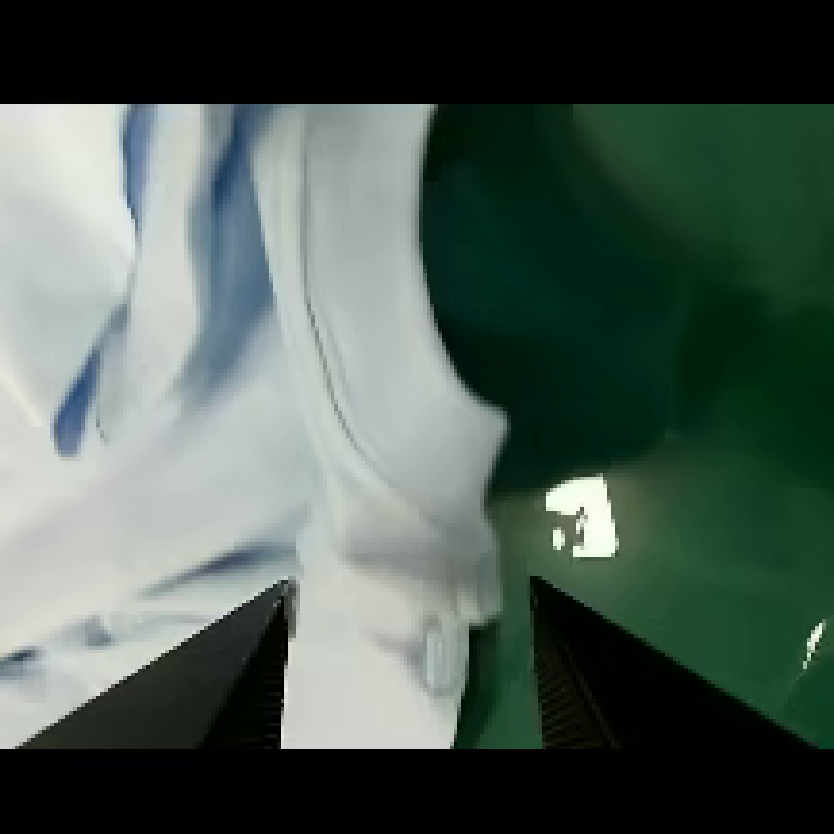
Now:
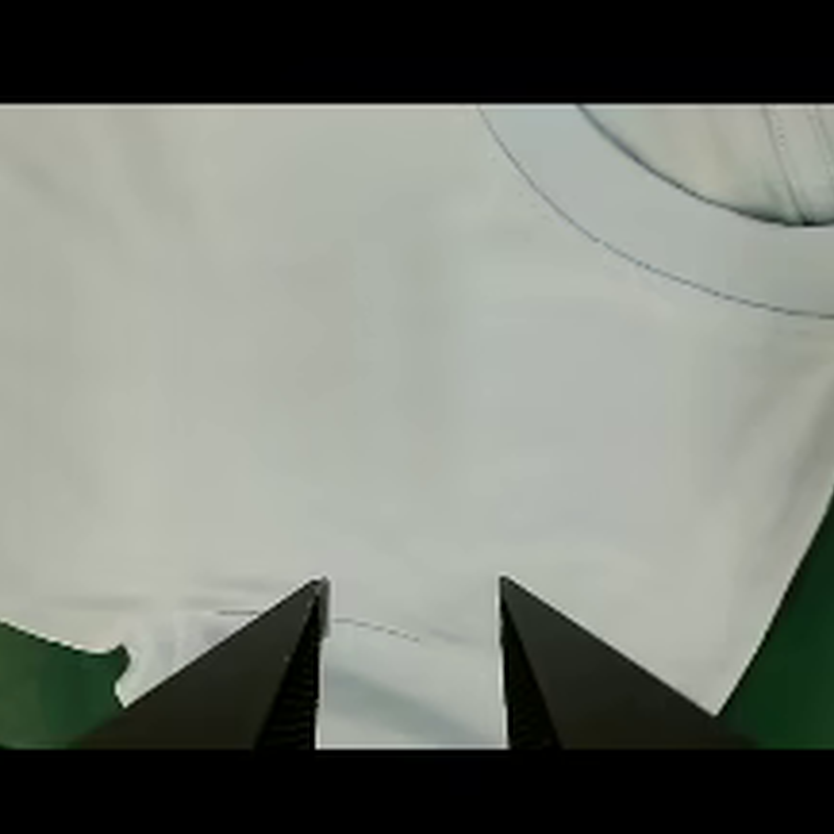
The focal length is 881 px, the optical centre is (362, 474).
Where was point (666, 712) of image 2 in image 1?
on the gripper
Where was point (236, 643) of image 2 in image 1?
on the gripper
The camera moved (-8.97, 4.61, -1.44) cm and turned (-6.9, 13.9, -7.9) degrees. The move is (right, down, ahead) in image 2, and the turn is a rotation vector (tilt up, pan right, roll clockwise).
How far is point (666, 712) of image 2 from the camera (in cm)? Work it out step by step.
Match in image 1: it moves with the camera, so can't triangulate
Estimated depth ≈ 11.2 cm
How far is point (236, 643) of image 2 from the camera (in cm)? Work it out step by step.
Match in image 1: it moves with the camera, so can't triangulate
Estimated depth ≈ 13.5 cm
